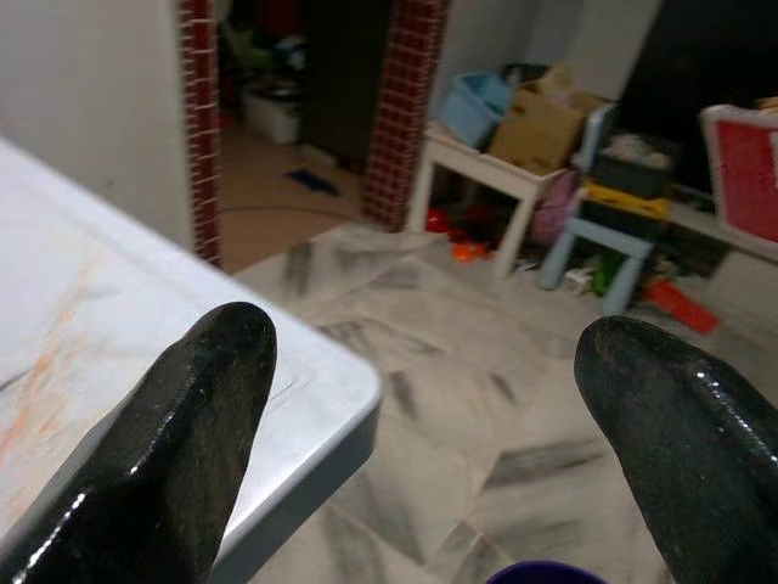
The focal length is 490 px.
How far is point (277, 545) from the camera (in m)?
0.20
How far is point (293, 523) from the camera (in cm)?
20.8
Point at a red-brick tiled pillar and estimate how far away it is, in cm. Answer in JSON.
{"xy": [198, 23], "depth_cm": 88.4}
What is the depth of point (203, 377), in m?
0.07
